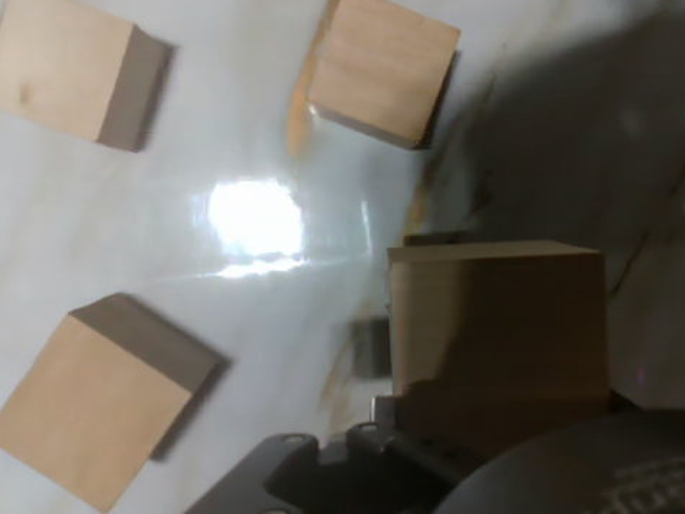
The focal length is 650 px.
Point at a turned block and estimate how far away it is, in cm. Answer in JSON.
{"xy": [387, 49], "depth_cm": 26.5}
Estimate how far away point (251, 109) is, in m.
0.312
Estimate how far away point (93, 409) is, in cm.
26.0
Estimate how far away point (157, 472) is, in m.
0.322
